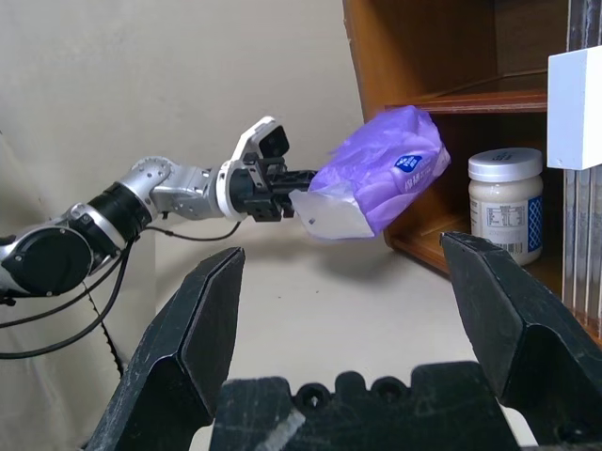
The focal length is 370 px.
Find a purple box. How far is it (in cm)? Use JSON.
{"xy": [385, 169], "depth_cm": 30.8}
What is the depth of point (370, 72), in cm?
38.6
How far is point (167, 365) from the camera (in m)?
0.066
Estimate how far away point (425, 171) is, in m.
0.317
